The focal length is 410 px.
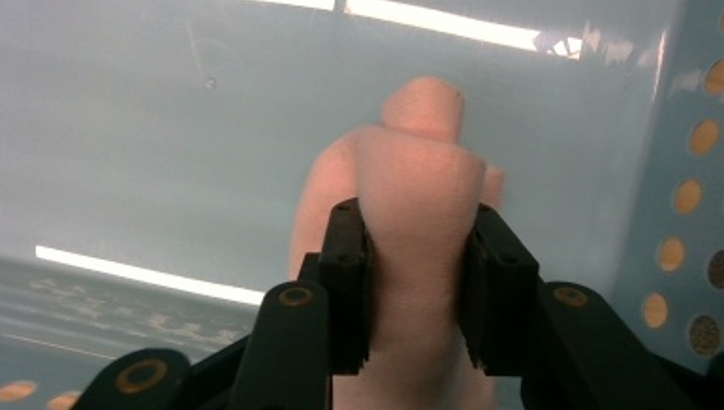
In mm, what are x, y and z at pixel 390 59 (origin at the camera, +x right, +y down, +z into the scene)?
(9, -44, 124)

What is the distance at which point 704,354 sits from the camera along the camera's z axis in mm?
90

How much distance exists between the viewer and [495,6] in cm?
12.0

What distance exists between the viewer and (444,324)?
0.288ft

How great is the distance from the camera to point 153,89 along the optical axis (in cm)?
13.0

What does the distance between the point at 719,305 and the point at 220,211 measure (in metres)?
0.135

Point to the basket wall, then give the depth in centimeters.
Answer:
[719,170], 9.7 centimeters

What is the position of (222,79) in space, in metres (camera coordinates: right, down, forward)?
(-0.043, -0.039, 0.128)

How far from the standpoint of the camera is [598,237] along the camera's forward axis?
125mm

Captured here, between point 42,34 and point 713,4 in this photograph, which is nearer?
point 713,4

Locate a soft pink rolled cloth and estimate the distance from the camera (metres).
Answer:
[418, 170], 0.084 metres

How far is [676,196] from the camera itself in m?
0.108

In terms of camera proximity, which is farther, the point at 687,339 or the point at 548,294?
the point at 687,339

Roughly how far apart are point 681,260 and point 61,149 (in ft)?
0.608

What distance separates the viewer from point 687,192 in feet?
0.343

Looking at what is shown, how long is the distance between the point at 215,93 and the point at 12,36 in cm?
6.7

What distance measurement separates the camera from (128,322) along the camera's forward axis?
138 mm

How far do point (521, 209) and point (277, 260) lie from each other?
0.079 m

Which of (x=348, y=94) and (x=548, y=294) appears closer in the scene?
(x=548, y=294)
